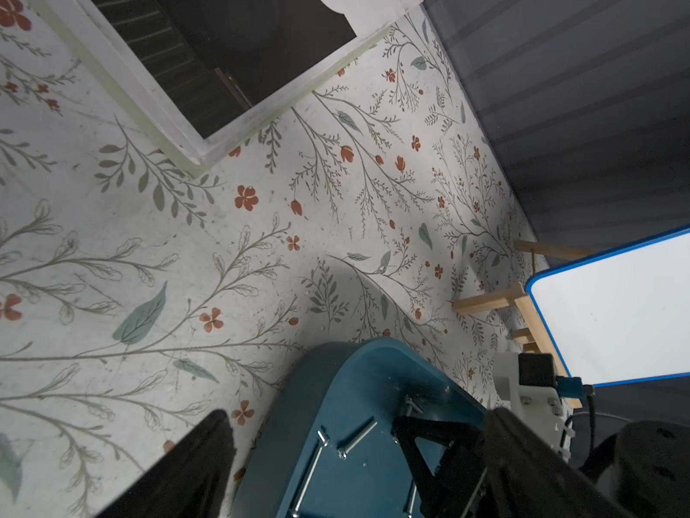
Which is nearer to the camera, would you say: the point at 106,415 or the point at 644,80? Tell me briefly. The point at 106,415 is in front.
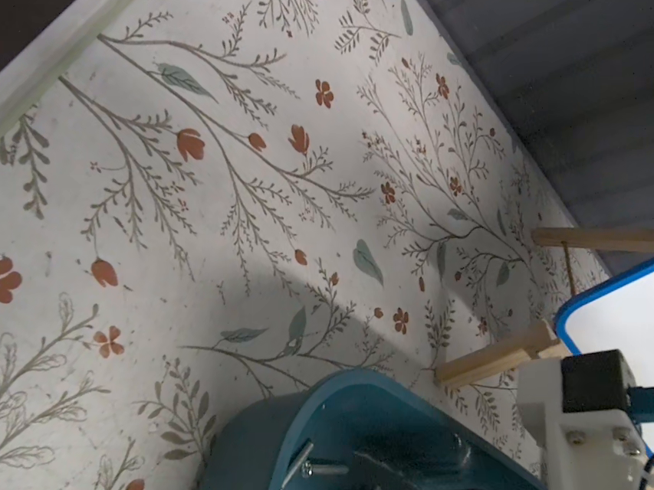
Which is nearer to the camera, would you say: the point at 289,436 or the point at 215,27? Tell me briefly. The point at 289,436 is in front.
